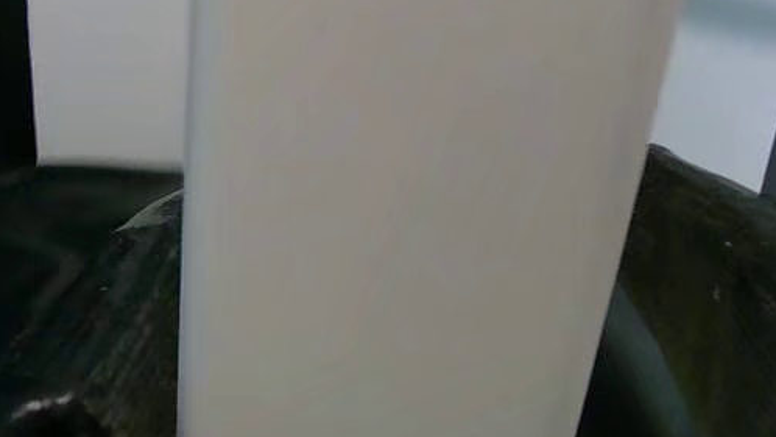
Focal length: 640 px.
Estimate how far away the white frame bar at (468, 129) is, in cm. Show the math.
True size ≈ 4.5 cm
Endpoints: (188, 120), (648, 136)
Size in the image = √((648 - 188)² + (136 - 120)²) = 460 px
Depth = focal length × true size / size in the image = 640 × 4.5 / 460 = 6.3 cm
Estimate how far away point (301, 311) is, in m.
0.063
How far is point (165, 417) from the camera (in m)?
0.063
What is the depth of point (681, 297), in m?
0.073
